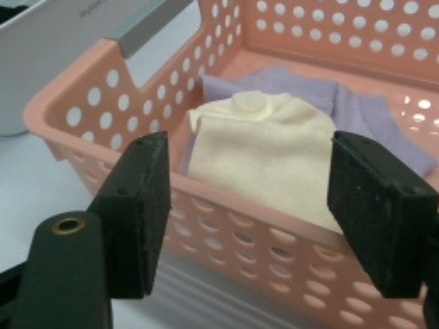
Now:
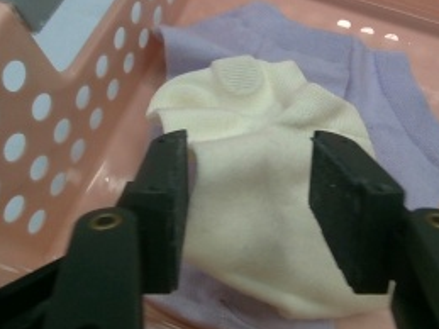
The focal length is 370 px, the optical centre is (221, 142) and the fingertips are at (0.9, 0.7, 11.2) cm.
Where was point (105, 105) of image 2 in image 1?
[161, 120]
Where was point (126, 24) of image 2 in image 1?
[179, 70]
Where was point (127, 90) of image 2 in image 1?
[177, 116]
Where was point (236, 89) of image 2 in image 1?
[246, 107]
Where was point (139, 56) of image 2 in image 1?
[187, 95]
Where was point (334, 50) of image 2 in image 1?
[323, 90]
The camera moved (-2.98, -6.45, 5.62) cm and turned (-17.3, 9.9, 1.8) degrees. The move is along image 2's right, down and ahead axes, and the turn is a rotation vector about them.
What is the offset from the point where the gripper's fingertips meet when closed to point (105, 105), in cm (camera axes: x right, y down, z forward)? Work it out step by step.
In image 1: (161, 120)
Lens distortion: small
With the camera's turn undone = (161, 120) rotated by (17.3, -9.9, -1.8) degrees = (83, 1)
Parallax in y = 1 − 105 = -104 px
Pixels from centre = 1 − 142 = -141 px
Depth = (focal length × move down − pixels from centre × move ahead) ÷ parallax = (370 × (-6.45) − (-141) × 5.62) ÷ (-104) = (-2386.5 − (-792.42)) ÷ (-104) = -1594.08 ÷ (-104) = 15.3 cm
Right of the camera = (x − centre x) × depth ÷ focal length = (105 − 221) × 15.3 ÷ 370 = -4.8 cm
Down from the camera = (y − centre y) × depth ÷ focal length = (105 − 142) × 15.3 ÷ 370 = -1.5 cm
From the fingertips = (right, down, depth) − fingertips = (-4.8, -1.5, 15.3) − (0.9, 0.7, 11.2) = (-5.7, -2.2, 4.1) cm
Between the fingers? no
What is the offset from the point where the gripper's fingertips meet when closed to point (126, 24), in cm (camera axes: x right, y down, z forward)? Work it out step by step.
In image 1: (179, 70)
Lens distortion: small
With the camera's turn undone = (179, 70) rotated by (17.3, -9.9, -1.8) degrees = (98, -60)
Parallax in y = -60 − 24 = -84 px
Pixels from centre = -60 − 142 = -202 px
Depth = (focal length × move down − pixels from centre × move ahead) ÷ parallax = (370 × (-6.45) − (-202) × 5.62) ÷ (-84) = (-2386.5 − (-1135.24)) ÷ (-84) = -1251.26 ÷ (-84) = 14.9 cm
Right of the camera = (x − centre x) × depth ÷ focal length = (126 − 221) × 14.9 ÷ 370 = -3.8 cm
Down from the camera = (y − centre y) × depth ÷ focal length = (24 − 142) × 14.9 ÷ 370 = -4.8 cm
From the fingertips = (right, down, depth) − fingertips = (-3.8, -4.8, 14.9) − (0.9, 0.7, 11.2) = (-4.7, -5.5, 3.7) cm
Between the fingers? no
